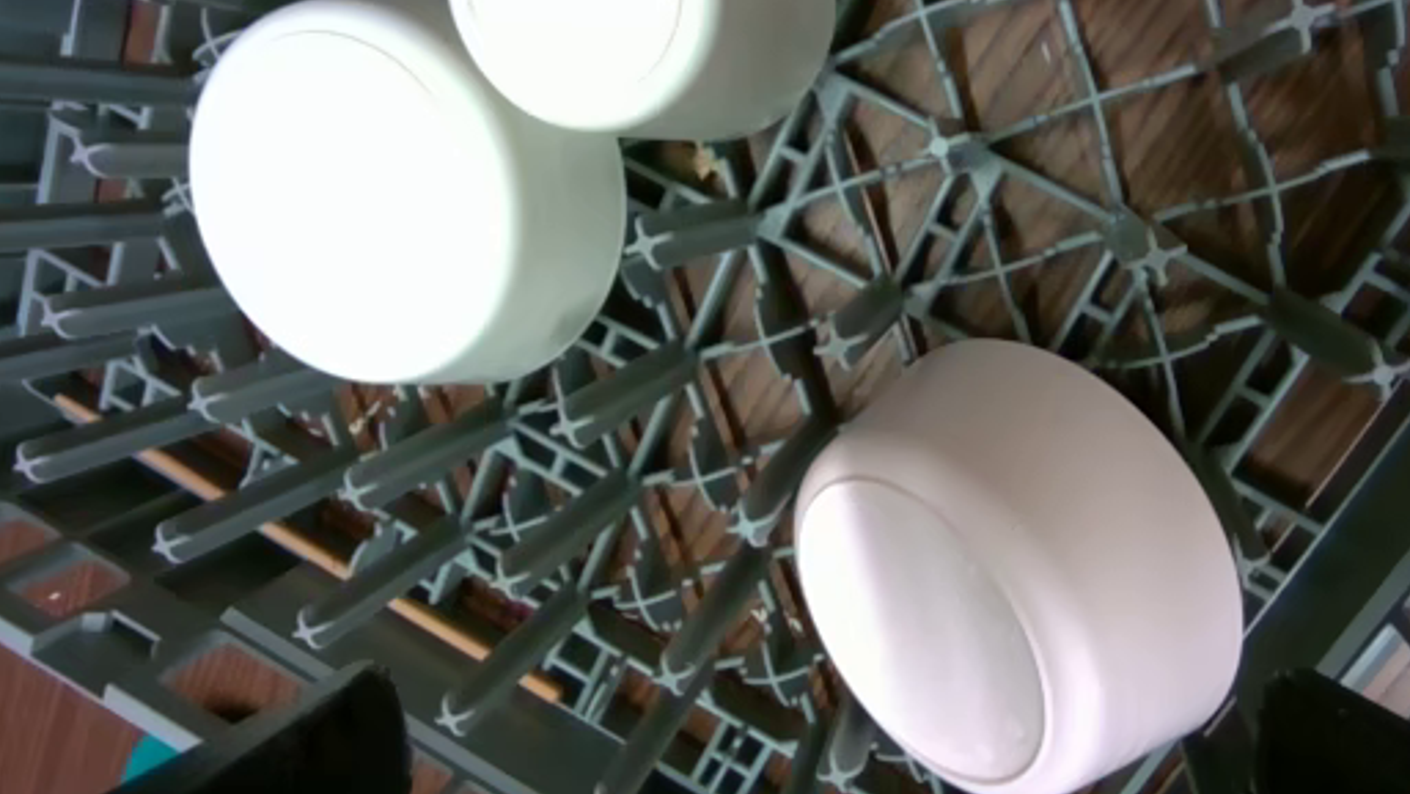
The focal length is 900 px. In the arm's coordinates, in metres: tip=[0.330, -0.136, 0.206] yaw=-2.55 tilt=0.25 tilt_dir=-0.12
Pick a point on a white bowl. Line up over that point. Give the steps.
White bowl: at (1021, 578)
Where the gripper would land: (932, 398)
Error right in the image ≈ 0.023 m
Error up in the image ≈ -0.027 m
Image right, in the arm's axes = (cos(yaw), sin(yaw)) = (cos(-2.55), sin(-2.55)) = (-0.830, -0.558)
Image up, in the arm's axes = (-sin(yaw), cos(yaw)) = (0.558, -0.830)
Move = error right × image right + error up × image up = 0.023 × (-0.830, -0.558) + (-0.027) × (0.558, -0.830) = (-0.034, 0.010) m
Target = tip + move = (0.330, -0.136) + (-0.034, 0.010) = (0.296, -0.126) m
Length of the move = √((-0.034)² + 0.010²) = 0.035 m
Lined up already (within 0.02 m)? 0.035 ≥ 0.02, so no
